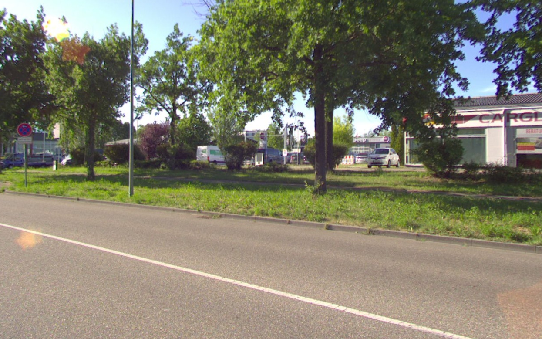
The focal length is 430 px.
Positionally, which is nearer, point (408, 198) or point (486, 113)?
point (408, 198)

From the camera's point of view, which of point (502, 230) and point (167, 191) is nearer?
point (502, 230)

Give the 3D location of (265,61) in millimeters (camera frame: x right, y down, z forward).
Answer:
(-182, -3040, 12420)

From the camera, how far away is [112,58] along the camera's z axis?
2036 cm

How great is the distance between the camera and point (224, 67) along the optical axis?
40.5 ft

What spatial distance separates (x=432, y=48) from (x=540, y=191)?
25.3ft

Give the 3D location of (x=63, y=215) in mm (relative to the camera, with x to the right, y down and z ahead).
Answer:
(-5761, 1247, 11784)

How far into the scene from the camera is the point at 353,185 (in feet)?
64.5

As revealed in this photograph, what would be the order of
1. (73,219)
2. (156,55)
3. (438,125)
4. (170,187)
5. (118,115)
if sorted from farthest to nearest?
1. (118,115)
2. (156,55)
3. (170,187)
4. (438,125)
5. (73,219)

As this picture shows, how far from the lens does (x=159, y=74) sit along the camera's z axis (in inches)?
1101

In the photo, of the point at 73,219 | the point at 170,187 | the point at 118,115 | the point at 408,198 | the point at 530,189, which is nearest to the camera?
the point at 73,219

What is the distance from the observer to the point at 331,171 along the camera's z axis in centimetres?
2288

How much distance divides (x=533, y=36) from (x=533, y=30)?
0.21 m

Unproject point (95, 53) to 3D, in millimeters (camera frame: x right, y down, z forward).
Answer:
(-8093, -5175, 19156)

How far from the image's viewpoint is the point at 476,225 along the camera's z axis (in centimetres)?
945

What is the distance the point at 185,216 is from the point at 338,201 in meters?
4.45

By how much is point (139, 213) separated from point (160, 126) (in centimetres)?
4333

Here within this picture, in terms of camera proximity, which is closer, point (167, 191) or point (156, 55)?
point (167, 191)

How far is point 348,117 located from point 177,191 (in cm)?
708

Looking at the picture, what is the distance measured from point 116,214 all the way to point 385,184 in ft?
39.0

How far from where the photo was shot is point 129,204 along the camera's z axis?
47.4ft

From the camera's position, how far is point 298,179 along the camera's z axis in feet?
73.6

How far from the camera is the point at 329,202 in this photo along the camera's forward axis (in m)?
12.8
